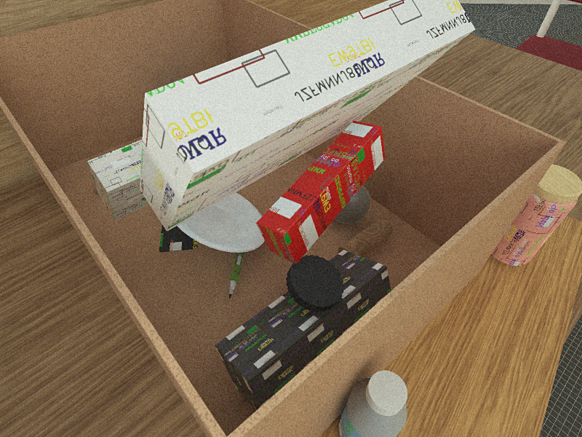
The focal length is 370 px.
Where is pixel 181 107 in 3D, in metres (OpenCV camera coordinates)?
(-0.062, -0.062, 0.210)

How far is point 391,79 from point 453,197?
9.55 inches

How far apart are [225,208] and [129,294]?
0.33 meters

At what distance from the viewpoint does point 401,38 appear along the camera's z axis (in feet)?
0.95

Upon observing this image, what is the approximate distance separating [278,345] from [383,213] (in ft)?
1.03

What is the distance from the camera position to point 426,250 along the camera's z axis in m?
0.55

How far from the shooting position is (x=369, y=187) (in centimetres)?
60.9

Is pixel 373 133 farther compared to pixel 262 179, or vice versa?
pixel 262 179

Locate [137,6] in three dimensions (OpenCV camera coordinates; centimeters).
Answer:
(-24.3, -33.5, 59.3)

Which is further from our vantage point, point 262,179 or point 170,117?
point 262,179

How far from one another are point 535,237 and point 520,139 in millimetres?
160

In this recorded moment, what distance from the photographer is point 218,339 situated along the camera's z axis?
44.8 cm

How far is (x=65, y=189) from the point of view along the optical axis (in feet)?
2.03

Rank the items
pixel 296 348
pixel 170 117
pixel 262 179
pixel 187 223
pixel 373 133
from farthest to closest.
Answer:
pixel 262 179
pixel 187 223
pixel 373 133
pixel 296 348
pixel 170 117

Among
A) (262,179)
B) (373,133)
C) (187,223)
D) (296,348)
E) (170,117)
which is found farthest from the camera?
(262,179)

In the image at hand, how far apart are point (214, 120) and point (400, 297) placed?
0.17 metres

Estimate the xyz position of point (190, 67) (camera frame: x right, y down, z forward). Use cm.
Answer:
(-19.1, -28.7, 71.0)

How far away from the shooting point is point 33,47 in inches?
20.90

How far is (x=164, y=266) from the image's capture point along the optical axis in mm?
518

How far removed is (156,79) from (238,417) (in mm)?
575

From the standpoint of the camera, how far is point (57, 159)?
2.110ft

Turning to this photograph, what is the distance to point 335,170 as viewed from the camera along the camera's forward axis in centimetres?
38.9

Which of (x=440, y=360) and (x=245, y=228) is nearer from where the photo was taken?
(x=440, y=360)
